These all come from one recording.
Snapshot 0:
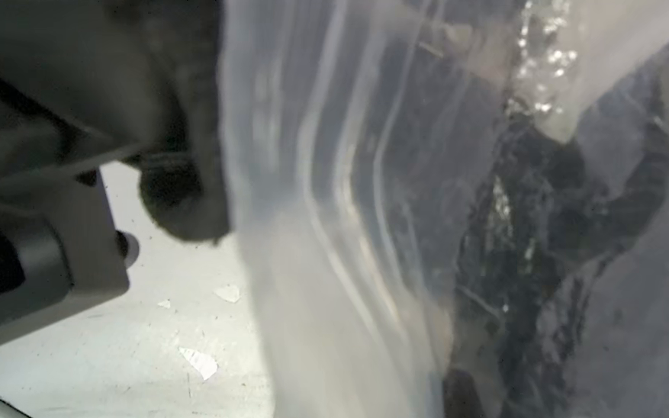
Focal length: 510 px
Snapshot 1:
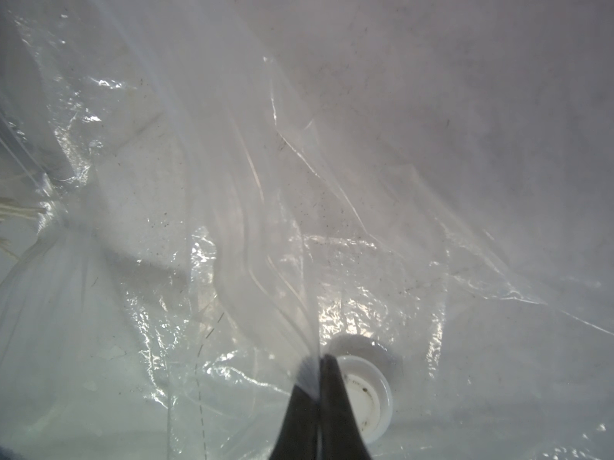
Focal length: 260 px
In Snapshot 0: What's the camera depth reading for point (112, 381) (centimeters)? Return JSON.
{"result_cm": 42.1}
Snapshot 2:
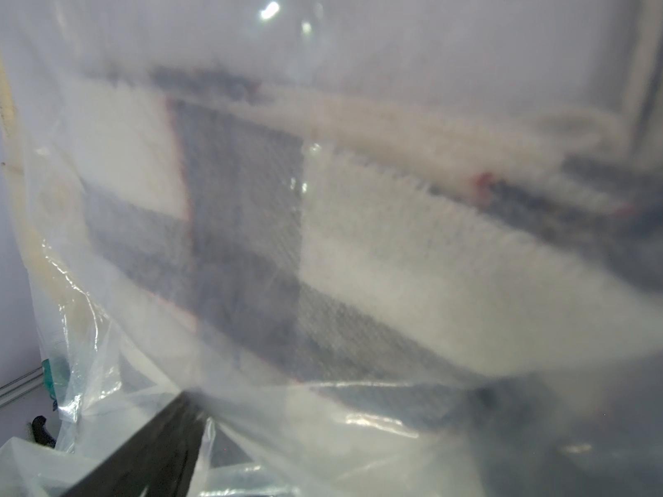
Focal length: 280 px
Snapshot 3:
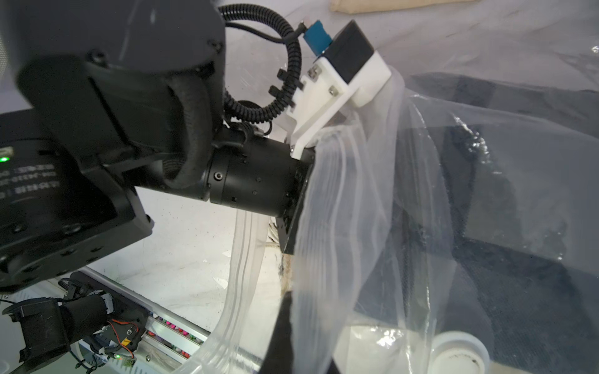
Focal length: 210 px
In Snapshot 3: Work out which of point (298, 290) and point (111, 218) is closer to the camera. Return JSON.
{"result": "point (298, 290)"}
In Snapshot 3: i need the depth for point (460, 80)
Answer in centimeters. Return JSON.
{"result_cm": 30.1}
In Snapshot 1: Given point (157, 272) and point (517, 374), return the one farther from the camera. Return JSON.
{"result": "point (157, 272)"}
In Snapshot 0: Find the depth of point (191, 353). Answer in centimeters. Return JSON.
{"result_cm": 40.9}
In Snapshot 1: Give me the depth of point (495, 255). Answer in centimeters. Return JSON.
{"result_cm": 15.4}
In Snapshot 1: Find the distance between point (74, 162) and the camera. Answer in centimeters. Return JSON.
{"result_cm": 21.2}
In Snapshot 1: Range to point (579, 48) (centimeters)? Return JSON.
{"result_cm": 12.9}
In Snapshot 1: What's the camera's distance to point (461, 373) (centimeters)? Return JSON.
{"result_cm": 17.0}
